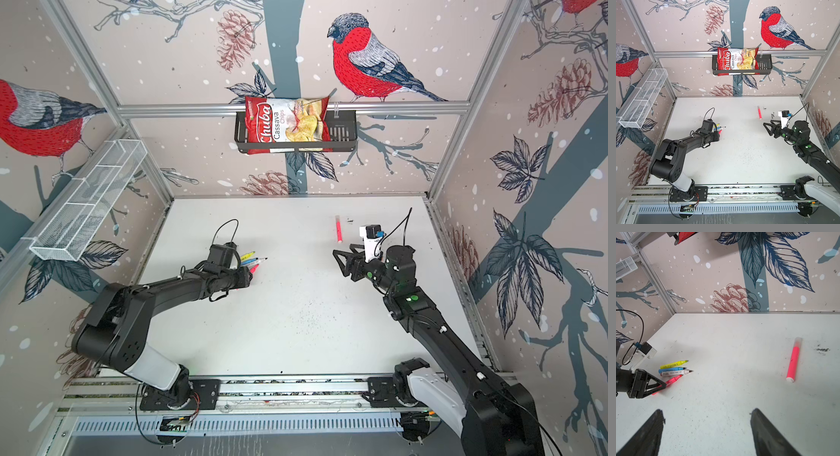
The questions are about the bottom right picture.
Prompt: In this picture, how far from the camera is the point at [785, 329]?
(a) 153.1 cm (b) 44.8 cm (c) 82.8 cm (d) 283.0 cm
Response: b

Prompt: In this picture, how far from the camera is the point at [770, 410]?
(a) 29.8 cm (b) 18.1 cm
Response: a

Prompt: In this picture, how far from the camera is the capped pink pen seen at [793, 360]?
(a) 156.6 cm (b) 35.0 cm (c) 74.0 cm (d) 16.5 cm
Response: b

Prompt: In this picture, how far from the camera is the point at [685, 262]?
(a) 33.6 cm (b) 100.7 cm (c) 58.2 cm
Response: c

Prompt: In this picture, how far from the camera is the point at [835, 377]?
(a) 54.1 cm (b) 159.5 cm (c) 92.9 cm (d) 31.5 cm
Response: d

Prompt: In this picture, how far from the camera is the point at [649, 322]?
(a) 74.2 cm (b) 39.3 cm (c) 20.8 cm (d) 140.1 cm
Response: a

